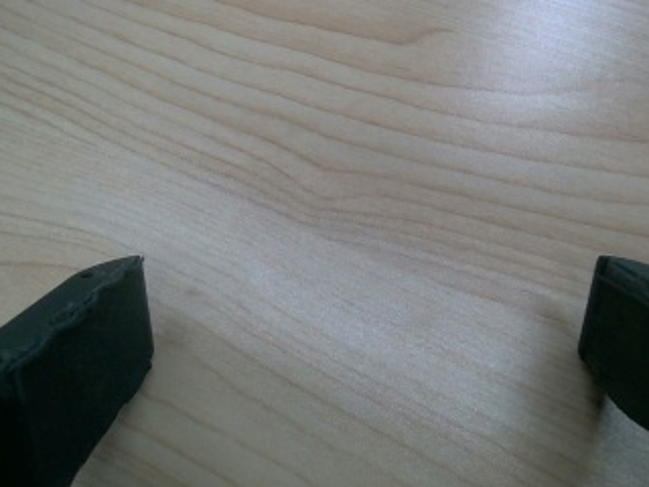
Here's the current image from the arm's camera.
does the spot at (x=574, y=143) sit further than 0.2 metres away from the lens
No
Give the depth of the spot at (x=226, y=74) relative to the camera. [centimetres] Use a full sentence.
In this image, the depth of the spot at (x=226, y=74) is roughly 13.3 centimetres.
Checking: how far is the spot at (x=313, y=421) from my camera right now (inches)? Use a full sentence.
The spot at (x=313, y=421) is at a depth of 3.5 inches.
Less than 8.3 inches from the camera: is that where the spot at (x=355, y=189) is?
Yes
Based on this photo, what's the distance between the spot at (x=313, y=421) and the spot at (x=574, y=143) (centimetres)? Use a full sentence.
The spot at (x=313, y=421) and the spot at (x=574, y=143) sit about 10.0 centimetres from each other.
